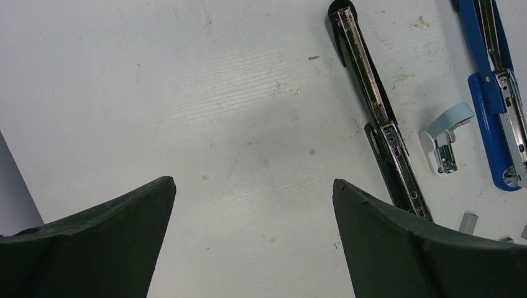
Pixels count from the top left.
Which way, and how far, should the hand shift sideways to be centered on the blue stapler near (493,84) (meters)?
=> 0.253 meters to the right
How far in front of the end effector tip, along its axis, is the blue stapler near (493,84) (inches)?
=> 6.3 inches
